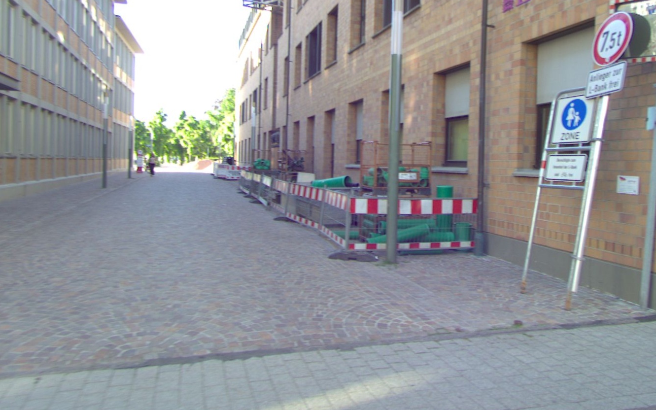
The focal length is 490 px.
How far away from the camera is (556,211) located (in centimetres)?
731

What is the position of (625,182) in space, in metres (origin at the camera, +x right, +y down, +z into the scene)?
(3.69, -0.27, 6.10)

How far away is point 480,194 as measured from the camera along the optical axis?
346 inches

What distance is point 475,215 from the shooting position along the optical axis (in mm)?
9188

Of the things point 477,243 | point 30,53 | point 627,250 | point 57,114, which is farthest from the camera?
point 57,114

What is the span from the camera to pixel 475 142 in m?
9.28

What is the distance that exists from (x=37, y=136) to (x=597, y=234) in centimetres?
2022

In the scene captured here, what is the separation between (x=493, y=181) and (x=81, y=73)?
26098 millimetres

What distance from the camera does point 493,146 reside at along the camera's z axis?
8724 mm

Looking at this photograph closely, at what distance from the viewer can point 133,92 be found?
5297 centimetres

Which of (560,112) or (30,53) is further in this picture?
(30,53)

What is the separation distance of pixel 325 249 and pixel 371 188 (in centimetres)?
185

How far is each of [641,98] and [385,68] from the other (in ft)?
26.7

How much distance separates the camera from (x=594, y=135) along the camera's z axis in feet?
18.7

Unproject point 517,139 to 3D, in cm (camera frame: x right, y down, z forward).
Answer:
(316, -106, 811)

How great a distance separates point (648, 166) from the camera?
5813 mm

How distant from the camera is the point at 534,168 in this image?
26.2 ft

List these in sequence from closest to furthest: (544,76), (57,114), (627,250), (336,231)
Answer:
(627,250)
(544,76)
(336,231)
(57,114)

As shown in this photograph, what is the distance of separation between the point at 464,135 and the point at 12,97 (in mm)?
15532

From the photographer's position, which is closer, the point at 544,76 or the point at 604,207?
the point at 604,207

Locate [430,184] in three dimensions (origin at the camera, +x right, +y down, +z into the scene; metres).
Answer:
(1.99, -0.39, 9.50)

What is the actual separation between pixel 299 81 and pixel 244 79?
25.6 metres

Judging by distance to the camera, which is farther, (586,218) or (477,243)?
(477,243)
